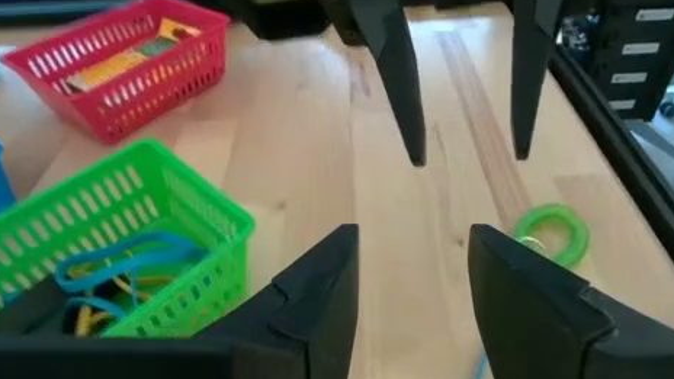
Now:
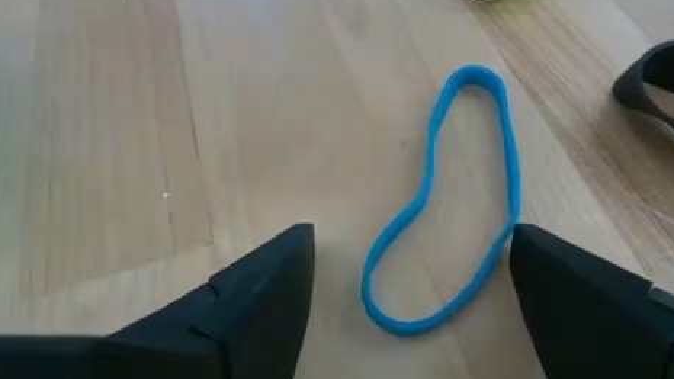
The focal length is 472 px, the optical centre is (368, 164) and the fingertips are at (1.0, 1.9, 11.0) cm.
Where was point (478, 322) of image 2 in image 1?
out of view
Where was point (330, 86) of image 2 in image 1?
[434, 314]
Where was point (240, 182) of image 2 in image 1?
[379, 356]
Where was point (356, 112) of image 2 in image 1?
[445, 334]
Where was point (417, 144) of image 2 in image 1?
[477, 359]
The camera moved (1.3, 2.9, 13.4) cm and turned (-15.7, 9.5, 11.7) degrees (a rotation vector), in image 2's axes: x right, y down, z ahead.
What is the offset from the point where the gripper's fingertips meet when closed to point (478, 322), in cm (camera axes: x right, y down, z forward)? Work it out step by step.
In image 1: out of view, so can't triangulate
Depth ~ 10.7 cm
Right of the camera = (x - centre x) * depth / focal length = (478 - 368) * 10.7 / 472 = 2.5 cm
Down from the camera = (y - centre y) * depth / focal length = (322 - 164) * 10.7 / 472 = 3.6 cm
From the fingertips = (right, down, depth) - fingertips = (2.5, 3.6, 10.7) - (1.0, 1.9, 11.0) = (1.5, 1.7, -0.3) cm
Is that point where the fingertips would close? maybe
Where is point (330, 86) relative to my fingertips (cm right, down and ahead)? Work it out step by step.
In image 1: (434, 314)
Lens distortion: small
Without the rotation = (434, 314) rotated by (15.7, -9.5, -11.7) degrees = (369, 172)
Shift in y = 172 - 86 = 86 px
Pixels from centre = 172 - 164 = 8 px
Depth = (focal length * move down - pixels from centre * move ahead) / shift = (472 * 2.9 - 8 * 13.4) / 86 = (1368.8 - 107.2) / 86 = 1261.6 / 86 = 14.7 cm
Right of the camera = (x - centre x) * depth / focal length = (330 - 368) * 14.7 / 472 = -1.2 cm
Down from the camera = (y - centre y) * depth / focal length = (86 - 164) * 14.7 / 472 = -2.4 cm
From the fingertips = (right, down, depth) - fingertips = (-1.2, -2.4, 14.7) - (1.0, 1.9, 11.0) = (-2.2, -4.3, 3.7) cm
Is that point where the fingertips would close? no
